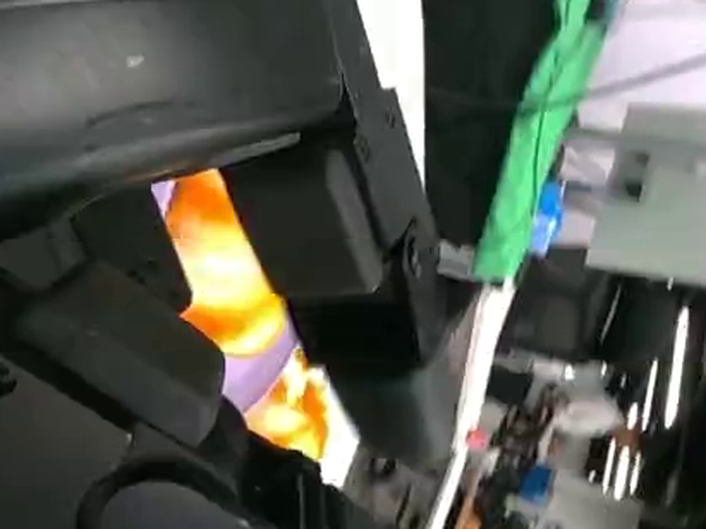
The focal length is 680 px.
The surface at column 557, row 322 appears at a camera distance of 95.7 in.
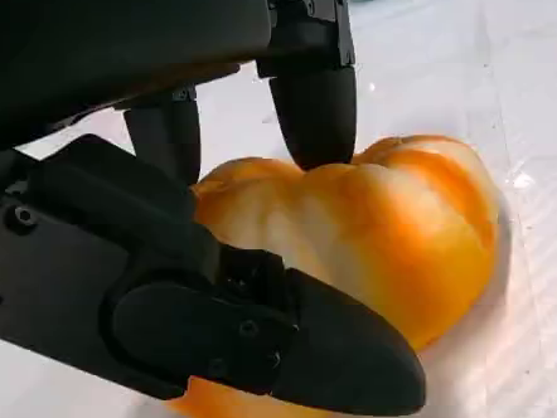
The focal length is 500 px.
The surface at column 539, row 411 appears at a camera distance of 5.0 in.
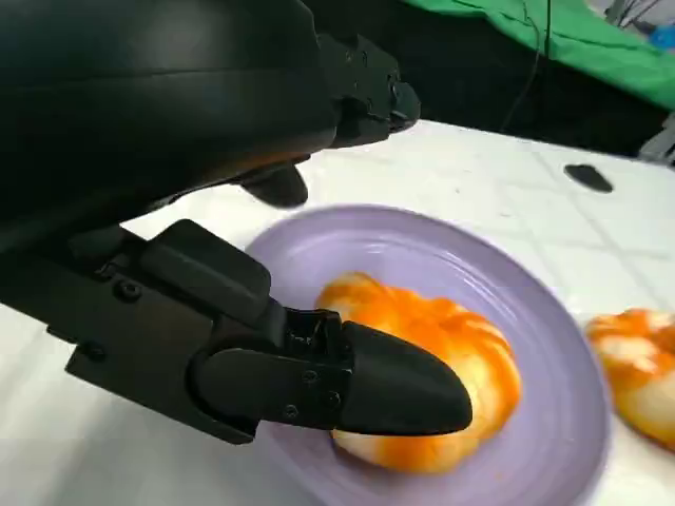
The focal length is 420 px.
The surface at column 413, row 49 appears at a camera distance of 25.1 in.
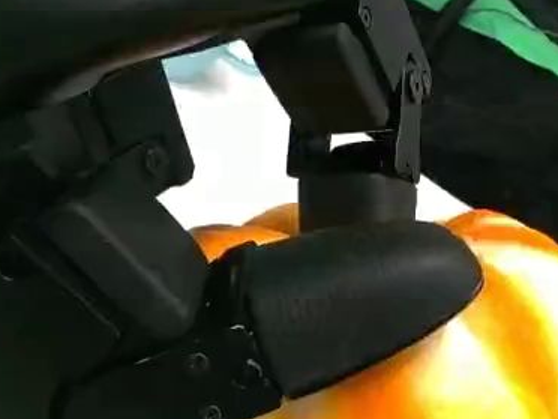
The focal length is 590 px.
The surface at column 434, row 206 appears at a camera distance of 17.1 in.
